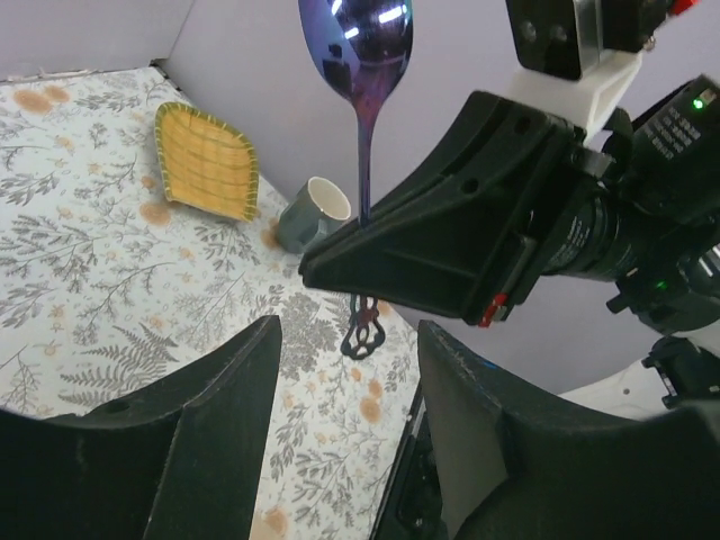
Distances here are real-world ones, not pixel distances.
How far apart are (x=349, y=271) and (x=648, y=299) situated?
19.6 centimetres

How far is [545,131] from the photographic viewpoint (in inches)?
7.02

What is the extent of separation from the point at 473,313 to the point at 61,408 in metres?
0.378

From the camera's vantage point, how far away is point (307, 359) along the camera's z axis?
619 mm

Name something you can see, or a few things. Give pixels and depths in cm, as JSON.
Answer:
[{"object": "yellow dish", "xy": [205, 163], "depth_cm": 69.4}, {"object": "small cup", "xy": [315, 212], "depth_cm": 63.8}]

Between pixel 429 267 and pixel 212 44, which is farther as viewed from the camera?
pixel 212 44

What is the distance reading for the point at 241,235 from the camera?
0.668 metres

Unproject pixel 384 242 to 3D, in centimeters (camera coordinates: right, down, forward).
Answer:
(1.4, -1.4, 19.4)

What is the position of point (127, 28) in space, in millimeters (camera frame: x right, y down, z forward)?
(-341, -374, 665)

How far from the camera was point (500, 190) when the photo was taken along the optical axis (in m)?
0.193

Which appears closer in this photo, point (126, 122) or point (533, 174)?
point (533, 174)

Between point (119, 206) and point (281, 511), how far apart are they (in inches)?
16.24

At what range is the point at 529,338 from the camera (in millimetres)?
821

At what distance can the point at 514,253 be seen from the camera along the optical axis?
7.83 inches

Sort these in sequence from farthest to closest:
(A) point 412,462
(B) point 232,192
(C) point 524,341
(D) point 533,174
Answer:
(C) point 524,341 > (B) point 232,192 > (A) point 412,462 > (D) point 533,174

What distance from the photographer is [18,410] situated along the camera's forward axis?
370mm

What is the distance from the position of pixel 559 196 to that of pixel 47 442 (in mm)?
200

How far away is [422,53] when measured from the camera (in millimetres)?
658
